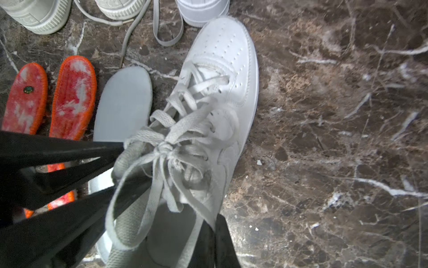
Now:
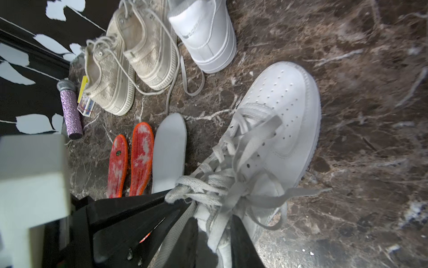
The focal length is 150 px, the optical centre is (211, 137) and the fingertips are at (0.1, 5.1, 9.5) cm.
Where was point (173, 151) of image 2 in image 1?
[131, 113]
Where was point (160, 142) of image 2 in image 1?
[112, 98]
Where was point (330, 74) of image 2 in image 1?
[308, 74]
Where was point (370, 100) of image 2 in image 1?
[330, 108]
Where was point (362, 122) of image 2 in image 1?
[319, 124]
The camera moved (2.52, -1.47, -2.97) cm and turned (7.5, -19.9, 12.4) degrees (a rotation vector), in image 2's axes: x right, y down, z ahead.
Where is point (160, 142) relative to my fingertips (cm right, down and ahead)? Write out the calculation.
In image 1: (112, 98)
Lens distortion: small, but non-square pixels can throw off triangulation
Depth ≈ 29.5 cm
Right of the camera ≈ -10.0 cm
Down from the camera ≈ 0.8 cm
From the fingertips = (right, down, depth) − fingertips = (-10.0, 0.8, 29.5) − (0.1, 5.1, 9.5) = (-10.1, -4.3, 20.0) cm
Is that point where the fingertips would close? no
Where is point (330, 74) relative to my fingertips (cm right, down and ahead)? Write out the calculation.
In image 1: (308, 74)
Lens distortion: small
Without the rotation = (308, 74) rotated by (-7.5, 19.9, -12.4) degrees = (375, 49)
Disparity in x = 375 − 330 = 45 px
Pixels from centre = 375 − 211 = 164 px
Depth = (focal length × move right − pixels from centre × move ahead) / disparity = (150 × 2.52 − 164 × (-2.97)) / 45 = (378 − (-487.08)) / 45 = 865.08 / 45 = 19.2 cm
Right of the camera ≈ 15.3 cm
Down from the camera ≈ -7.6 cm
From the fingertips = (right, down, depth) − fingertips = (15.3, -7.6, 19.2) − (0.1, 5.1, 9.5) = (15.2, -12.7, 9.7) cm
Is that point where the fingertips would close? no
